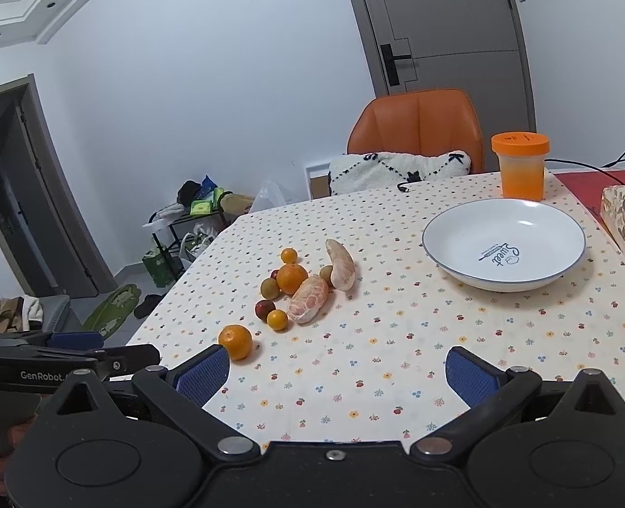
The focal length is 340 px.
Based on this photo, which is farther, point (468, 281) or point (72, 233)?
point (72, 233)

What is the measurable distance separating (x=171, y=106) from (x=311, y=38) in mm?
994

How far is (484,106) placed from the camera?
1.58 m

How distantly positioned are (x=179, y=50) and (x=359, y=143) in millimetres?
1484

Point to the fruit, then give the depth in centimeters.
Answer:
(300, 295), 40.4 centimeters

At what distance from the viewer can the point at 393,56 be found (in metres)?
1.56

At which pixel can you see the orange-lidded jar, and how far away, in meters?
(520, 164), 0.459 meters

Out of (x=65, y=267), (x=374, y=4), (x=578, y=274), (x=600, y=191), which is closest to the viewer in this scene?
(x=578, y=274)

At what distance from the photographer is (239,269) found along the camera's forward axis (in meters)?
0.56

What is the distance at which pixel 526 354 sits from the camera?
252 mm

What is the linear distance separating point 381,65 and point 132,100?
1.66m

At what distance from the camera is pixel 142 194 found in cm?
233.1

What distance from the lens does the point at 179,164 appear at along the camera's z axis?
2.15 m

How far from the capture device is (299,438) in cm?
25.7

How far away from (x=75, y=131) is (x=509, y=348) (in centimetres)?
305.0

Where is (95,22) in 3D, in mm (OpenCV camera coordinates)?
(-1627, -1703, 1668)

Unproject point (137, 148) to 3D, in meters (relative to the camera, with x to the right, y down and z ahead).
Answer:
(-1.269, -0.767, 2.144)

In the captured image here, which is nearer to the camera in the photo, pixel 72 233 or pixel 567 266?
pixel 567 266

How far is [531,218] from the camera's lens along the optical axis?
1.311 ft
